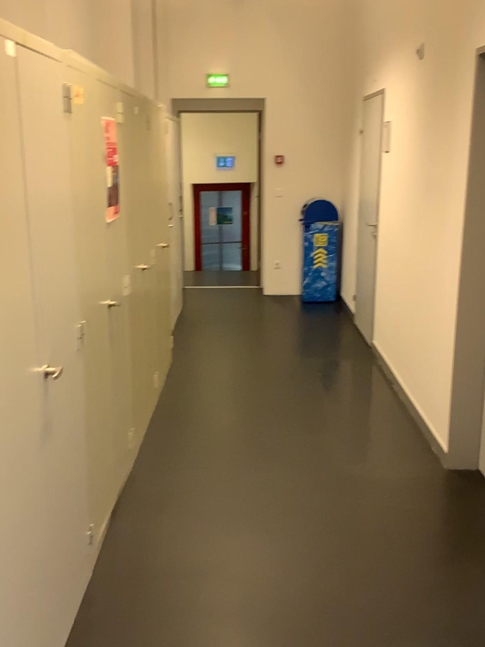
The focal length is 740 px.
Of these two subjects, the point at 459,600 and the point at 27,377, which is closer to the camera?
the point at 27,377

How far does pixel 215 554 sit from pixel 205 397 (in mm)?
1956

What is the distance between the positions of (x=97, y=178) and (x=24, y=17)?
1.30m

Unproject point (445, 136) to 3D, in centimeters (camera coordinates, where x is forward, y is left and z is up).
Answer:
(377, -103, 94)

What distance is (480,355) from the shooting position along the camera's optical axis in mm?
3603

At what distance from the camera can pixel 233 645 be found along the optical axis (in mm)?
2432

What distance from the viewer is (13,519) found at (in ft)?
6.29

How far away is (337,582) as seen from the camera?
2785 mm

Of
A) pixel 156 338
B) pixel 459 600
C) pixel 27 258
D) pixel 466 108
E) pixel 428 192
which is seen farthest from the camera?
pixel 156 338

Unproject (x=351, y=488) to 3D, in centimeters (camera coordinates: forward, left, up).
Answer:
(357, -53, -80)

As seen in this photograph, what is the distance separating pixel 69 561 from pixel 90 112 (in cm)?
165

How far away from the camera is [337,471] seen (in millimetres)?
3769

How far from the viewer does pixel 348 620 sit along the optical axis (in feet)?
8.38

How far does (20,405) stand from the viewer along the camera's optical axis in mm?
1981

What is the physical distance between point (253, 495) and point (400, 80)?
2902 millimetres

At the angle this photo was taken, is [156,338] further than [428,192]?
Yes

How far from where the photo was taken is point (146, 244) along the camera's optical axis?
14.6ft

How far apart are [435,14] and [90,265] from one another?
96.6 inches

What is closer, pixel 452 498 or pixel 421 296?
pixel 452 498

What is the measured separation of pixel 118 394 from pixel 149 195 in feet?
5.14

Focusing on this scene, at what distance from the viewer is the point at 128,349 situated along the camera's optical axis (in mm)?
3828

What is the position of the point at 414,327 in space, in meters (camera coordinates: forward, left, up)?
(4.46, -1.03, -0.03)

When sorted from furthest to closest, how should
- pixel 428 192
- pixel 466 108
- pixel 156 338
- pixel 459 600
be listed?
pixel 156 338, pixel 428 192, pixel 466 108, pixel 459 600
